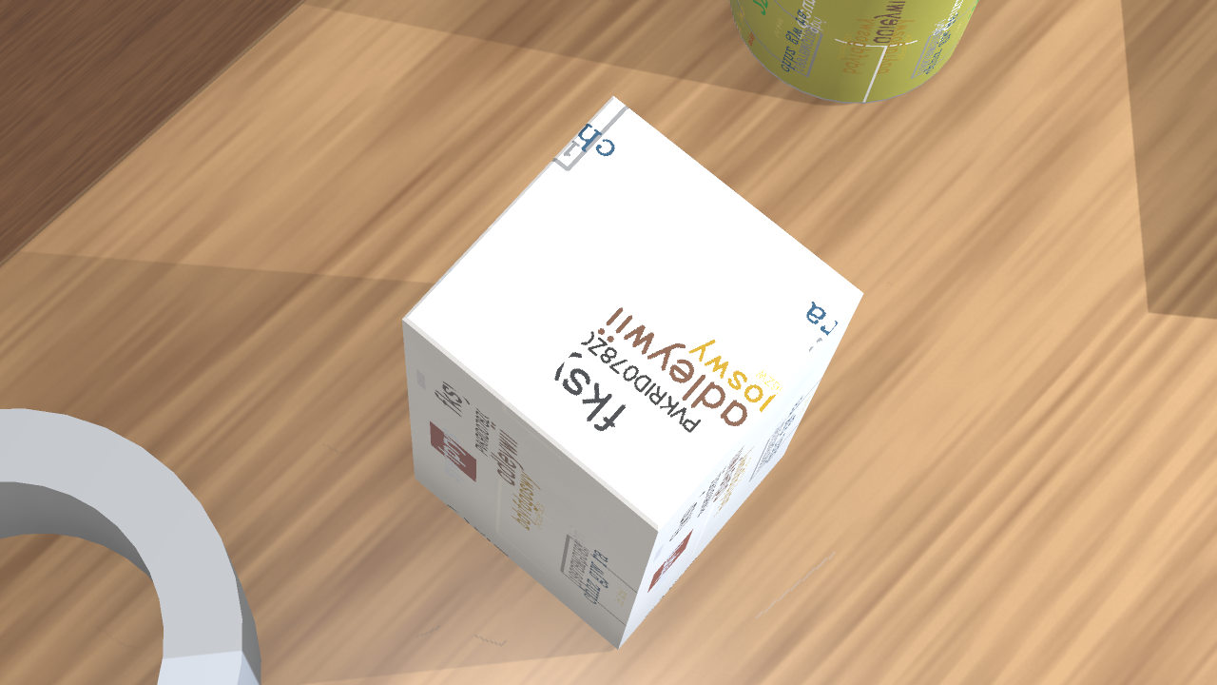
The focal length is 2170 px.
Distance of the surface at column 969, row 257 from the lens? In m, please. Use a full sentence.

The surface at column 969, row 257 has a depth from the camera of 0.578 meters.

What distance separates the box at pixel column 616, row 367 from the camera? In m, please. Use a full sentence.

The box at pixel column 616, row 367 sits 0.435 meters from the camera.

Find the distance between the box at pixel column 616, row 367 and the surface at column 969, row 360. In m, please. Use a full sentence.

The surface at column 969, row 360 lies at a distance from the box at pixel column 616, row 367 of about 0.163 meters.

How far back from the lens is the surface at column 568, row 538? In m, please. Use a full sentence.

From the viewpoint of this photo, the surface at column 568, row 538 is 0.482 meters away.

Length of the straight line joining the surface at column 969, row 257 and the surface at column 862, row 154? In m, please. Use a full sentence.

From the surface at column 969, row 257 to the surface at column 862, row 154 it is 0.040 meters.

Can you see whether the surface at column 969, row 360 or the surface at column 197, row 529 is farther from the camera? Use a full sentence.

When the surface at column 969, row 360 and the surface at column 197, row 529 are compared by camera distance, the farther is the surface at column 969, row 360.

